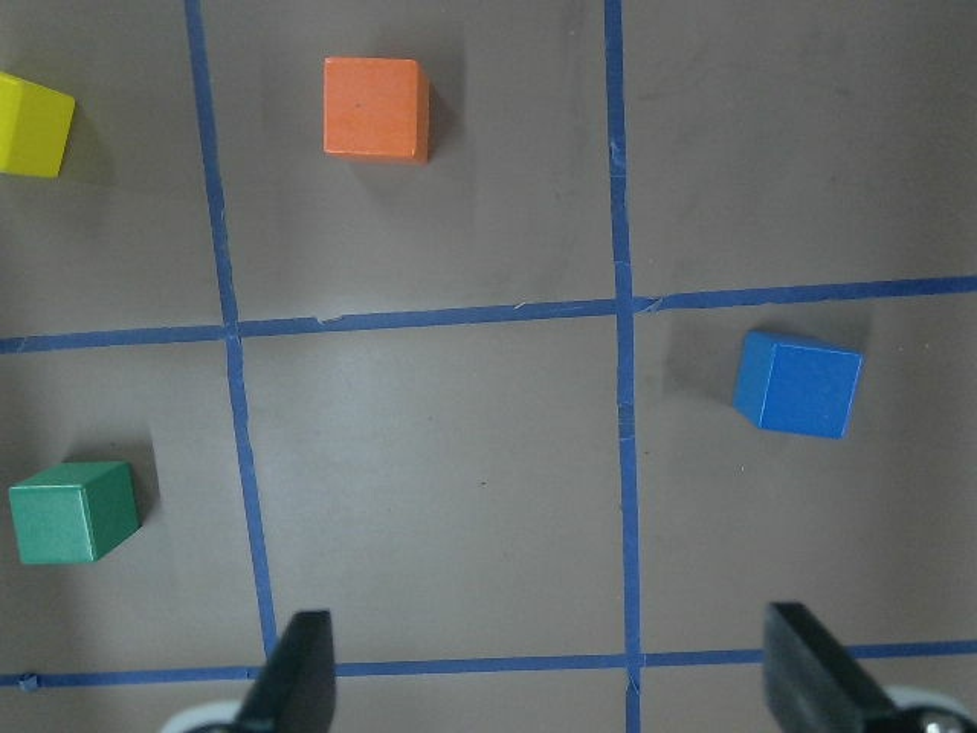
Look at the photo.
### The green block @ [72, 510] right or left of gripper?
left

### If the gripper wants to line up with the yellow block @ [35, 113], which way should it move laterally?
left

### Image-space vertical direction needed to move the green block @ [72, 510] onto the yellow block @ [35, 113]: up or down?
up

